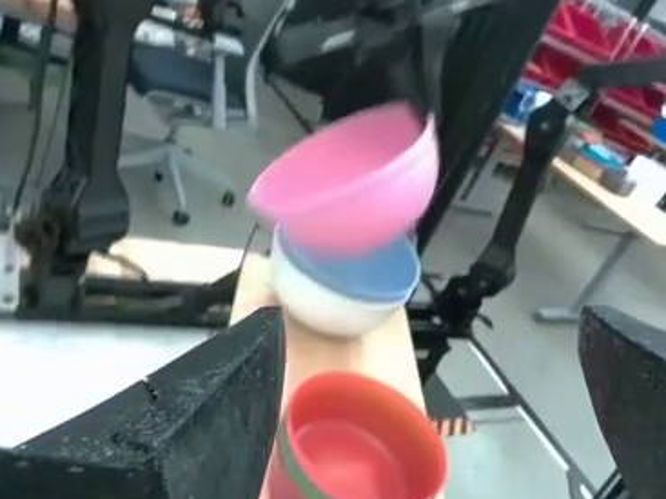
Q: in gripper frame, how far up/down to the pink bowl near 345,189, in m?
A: Down: 0.059 metres.
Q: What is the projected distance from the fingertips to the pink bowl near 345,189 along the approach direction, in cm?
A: 30.5 centimetres.
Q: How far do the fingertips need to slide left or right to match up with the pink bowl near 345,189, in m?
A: Left: 0.036 metres.
